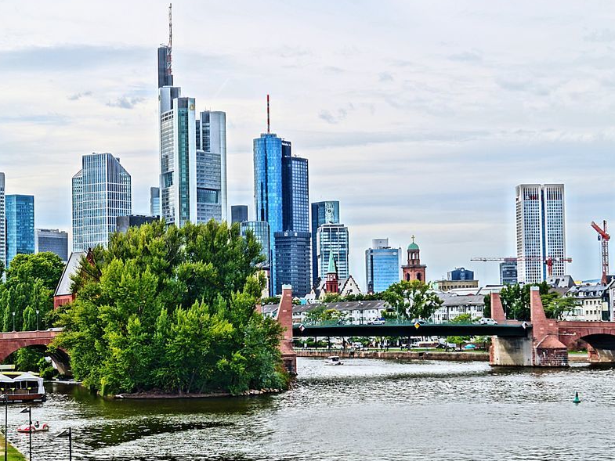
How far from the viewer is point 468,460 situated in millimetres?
68944

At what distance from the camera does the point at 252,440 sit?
79.3m

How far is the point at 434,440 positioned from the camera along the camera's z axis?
7918cm

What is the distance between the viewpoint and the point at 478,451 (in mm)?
72874

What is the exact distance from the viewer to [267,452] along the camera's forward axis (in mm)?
72710

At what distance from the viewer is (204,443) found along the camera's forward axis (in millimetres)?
77461

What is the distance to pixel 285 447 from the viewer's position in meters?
75.6

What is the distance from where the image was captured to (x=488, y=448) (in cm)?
7475

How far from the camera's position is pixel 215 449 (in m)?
74.2
